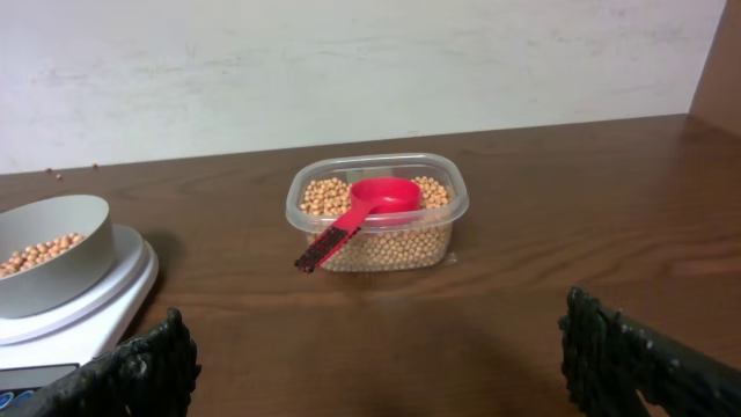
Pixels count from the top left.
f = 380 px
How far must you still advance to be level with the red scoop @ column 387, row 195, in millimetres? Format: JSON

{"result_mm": 247}

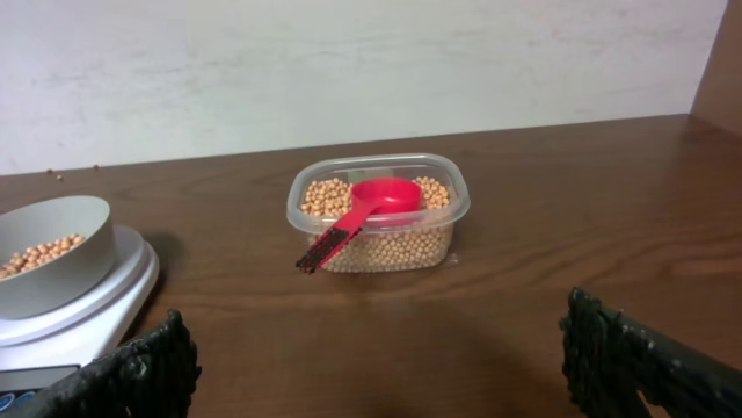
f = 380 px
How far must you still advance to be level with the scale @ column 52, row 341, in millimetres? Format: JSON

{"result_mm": 141}

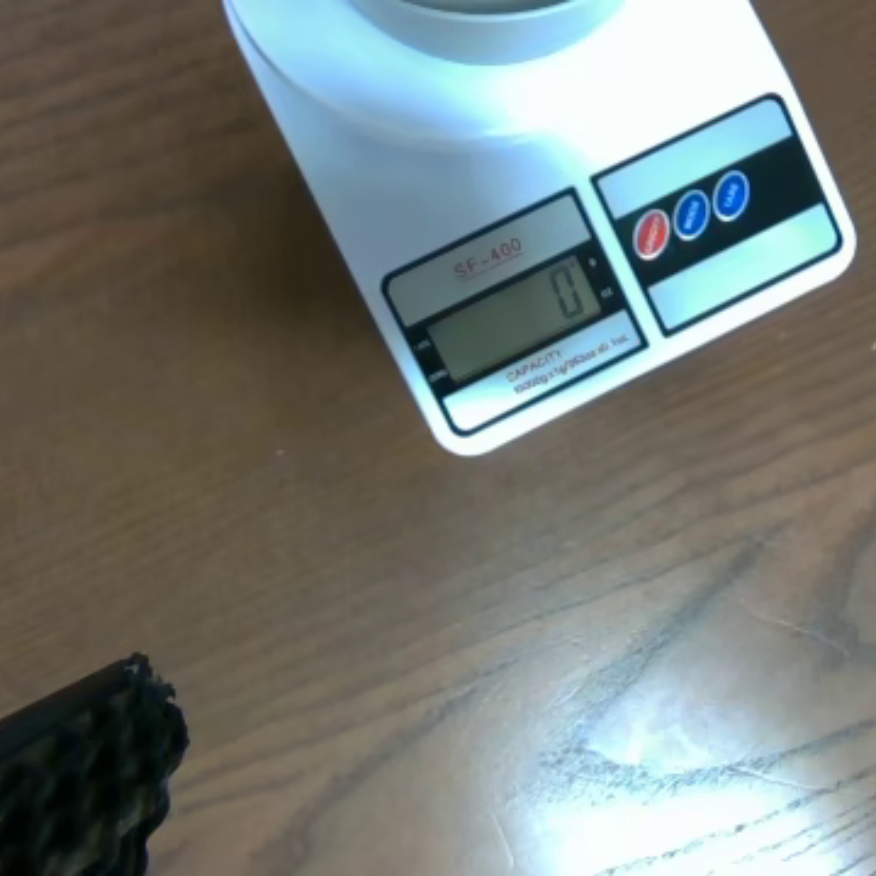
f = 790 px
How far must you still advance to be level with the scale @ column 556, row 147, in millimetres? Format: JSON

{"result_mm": 190}

